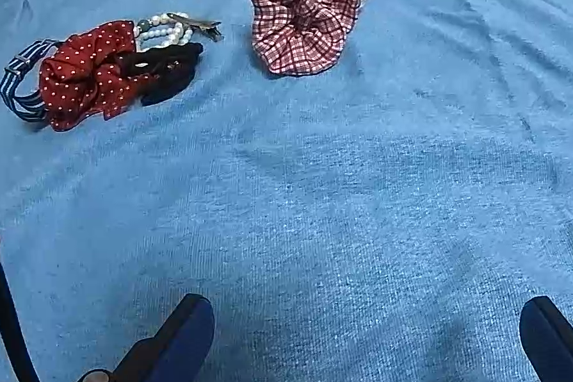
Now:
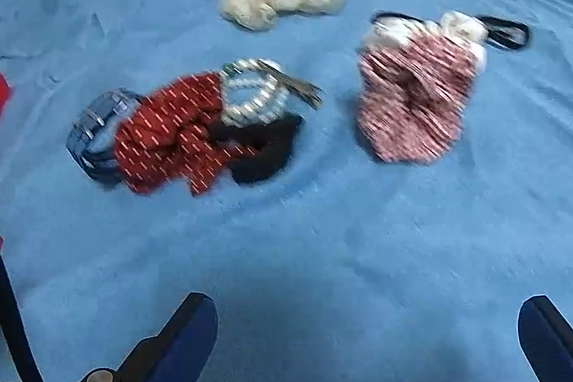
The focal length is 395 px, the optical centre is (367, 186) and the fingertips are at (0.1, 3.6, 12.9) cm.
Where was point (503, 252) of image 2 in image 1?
[389, 136]
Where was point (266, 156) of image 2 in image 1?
[169, 77]
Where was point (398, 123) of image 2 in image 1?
[287, 40]
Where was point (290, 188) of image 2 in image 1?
[191, 103]
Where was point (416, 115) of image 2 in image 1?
[303, 33]
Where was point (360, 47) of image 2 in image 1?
out of view
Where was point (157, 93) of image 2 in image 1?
[77, 37]
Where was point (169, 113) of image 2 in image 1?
[87, 50]
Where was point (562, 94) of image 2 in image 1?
[452, 16]
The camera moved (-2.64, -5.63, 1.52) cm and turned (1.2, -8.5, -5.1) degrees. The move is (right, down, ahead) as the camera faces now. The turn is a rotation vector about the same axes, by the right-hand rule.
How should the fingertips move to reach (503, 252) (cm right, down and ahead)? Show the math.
In image 1: (389, 136)
Lens distortion: small
Corrected for the turn = (389, 136) rotated by (-1.2, 8.5, 5.1) degrees = (453, 148)
Disparity in y = 148 − 252 = -104 px
Pixels from centre = 148 − 186 = -38 px
Depth = (focal length × move down − pixels from centre × move ahead) / disparity = (395 × (-5.63) − (-38) × 1.52) / (-104) = (-2223.85 − (-57.76)) / (-104) = -2166.09 / (-104) = 20.8 cm
Right of the camera ≈ 7.5 cm
Down from the camera ≈ 3.6 cm
Offset = (right, down, depth) − fingertips = (7.5, 3.6, 20.8) − (0.1, 3.6, 12.9) = (7.4, 0.0, 7.9) cm
Is that point where the fingertips would close? no
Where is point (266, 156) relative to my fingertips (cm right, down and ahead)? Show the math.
In image 1: (169, 77)
Lens distortion: too large to triangulate
Estimated depth ≈ 22.1 cm
Right of the camera ≈ -5.8 cm
Down from the camera ≈ -1.8 cm
Offset = (right, down, depth) − fingertips = (-5.8, -1.8, 22.1) − (0.1, 3.6, 12.9) = (-5.9, -5.4, 9.2) cm
Is that point where the fingertips would close? no
